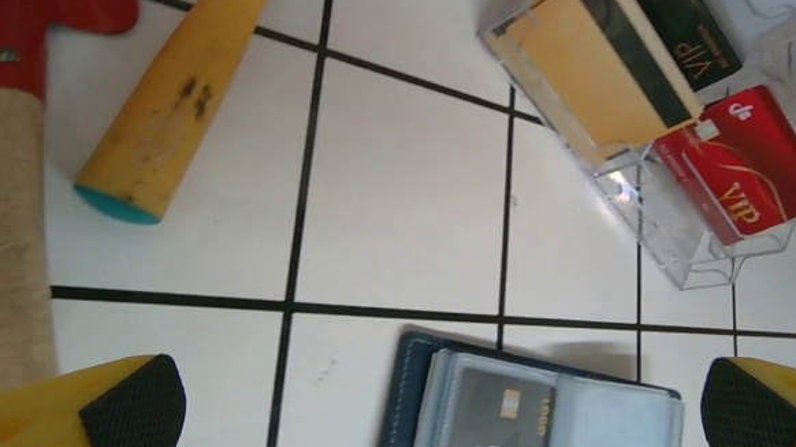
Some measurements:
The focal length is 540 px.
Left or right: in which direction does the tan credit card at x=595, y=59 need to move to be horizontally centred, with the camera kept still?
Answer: Left
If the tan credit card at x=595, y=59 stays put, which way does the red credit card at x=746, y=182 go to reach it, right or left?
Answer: Left
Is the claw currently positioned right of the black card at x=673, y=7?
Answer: No
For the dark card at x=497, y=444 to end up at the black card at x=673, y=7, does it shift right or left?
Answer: Right
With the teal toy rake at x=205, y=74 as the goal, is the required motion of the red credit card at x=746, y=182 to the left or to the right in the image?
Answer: Left
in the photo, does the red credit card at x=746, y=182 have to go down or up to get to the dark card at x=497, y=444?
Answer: Down
